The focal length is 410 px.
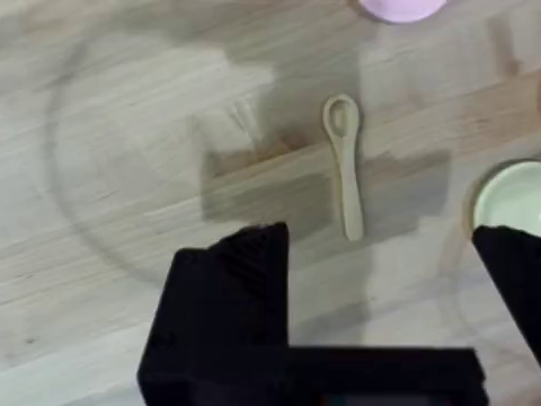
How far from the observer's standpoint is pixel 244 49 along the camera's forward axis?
0.28 metres

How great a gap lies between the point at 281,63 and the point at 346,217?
4.78 inches

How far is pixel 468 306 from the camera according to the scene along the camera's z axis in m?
0.34

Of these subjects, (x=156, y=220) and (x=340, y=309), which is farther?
(x=340, y=309)

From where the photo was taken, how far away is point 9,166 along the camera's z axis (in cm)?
28.6

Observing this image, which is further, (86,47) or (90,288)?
(90,288)

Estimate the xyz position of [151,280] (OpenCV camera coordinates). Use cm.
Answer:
(-9.0, 5.9, 31.6)

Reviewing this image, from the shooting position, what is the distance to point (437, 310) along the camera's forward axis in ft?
1.13

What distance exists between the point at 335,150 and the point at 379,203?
5.5cm

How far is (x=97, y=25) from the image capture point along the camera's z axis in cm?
26.8

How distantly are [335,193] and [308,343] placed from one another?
131 millimetres

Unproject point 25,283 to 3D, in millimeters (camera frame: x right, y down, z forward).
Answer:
(-179, 59, 309)

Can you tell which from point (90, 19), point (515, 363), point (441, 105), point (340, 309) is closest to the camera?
point (90, 19)

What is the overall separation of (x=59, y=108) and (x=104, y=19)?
6.5 cm

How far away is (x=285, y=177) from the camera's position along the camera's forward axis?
30.2 centimetres

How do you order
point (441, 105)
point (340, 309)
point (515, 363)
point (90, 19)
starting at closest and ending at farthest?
point (90, 19), point (441, 105), point (340, 309), point (515, 363)

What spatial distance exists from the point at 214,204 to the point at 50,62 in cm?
14.0

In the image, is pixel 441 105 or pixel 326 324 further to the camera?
pixel 326 324

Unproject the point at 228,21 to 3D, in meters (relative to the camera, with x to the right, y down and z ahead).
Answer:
(-0.027, -0.119, 0.272)

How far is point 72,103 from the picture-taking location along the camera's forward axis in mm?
279

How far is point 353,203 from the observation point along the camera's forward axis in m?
0.31

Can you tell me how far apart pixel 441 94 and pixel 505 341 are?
0.756ft

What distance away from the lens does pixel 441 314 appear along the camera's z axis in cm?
34.5
